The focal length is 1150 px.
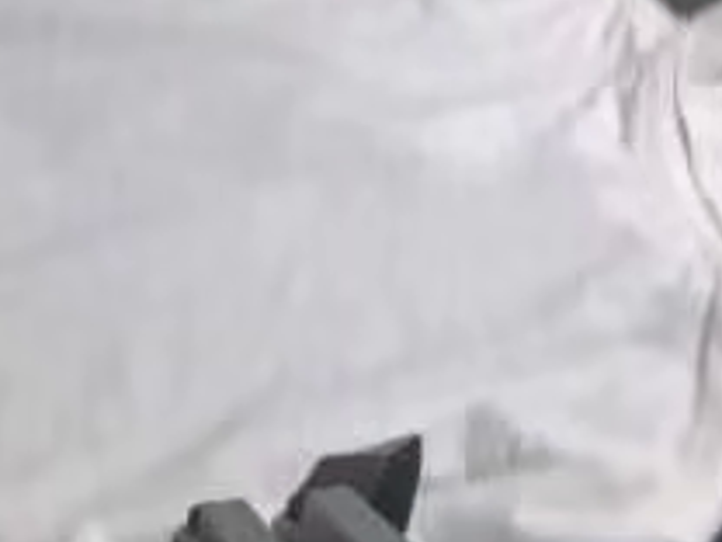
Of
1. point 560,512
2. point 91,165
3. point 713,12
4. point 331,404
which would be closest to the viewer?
point 560,512

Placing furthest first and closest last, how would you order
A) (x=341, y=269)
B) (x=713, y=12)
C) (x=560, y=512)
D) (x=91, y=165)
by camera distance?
1. (x=713, y=12)
2. (x=91, y=165)
3. (x=341, y=269)
4. (x=560, y=512)

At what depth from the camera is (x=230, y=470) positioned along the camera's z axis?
11.60 inches

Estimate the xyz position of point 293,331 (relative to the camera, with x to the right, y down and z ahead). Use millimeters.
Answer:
(-17, 16, 331)

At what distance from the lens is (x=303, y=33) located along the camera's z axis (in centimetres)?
46.4

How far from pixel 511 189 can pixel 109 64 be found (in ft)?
0.557

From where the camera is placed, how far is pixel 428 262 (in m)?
0.350

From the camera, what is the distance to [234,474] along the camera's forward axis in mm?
293

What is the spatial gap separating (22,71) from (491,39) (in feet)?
0.577

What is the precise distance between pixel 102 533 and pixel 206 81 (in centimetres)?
20.3

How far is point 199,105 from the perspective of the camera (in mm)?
426

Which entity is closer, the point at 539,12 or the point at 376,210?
the point at 376,210

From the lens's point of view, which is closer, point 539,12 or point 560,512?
point 560,512

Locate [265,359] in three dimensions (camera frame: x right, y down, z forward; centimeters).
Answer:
(-2.4, 2.4, 32.3)

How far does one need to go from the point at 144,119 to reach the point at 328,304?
12.1cm

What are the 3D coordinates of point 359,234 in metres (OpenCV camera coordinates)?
(0.001, -0.012, 0.363)

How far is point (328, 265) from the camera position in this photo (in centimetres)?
35.1

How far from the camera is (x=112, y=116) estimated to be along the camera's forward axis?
422mm

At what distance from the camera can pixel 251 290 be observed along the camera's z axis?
0.345 m

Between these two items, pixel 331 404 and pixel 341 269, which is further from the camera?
pixel 341 269

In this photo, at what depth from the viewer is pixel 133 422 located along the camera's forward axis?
310 mm

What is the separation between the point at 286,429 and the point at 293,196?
9.9 centimetres

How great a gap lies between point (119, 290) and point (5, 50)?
0.519 ft
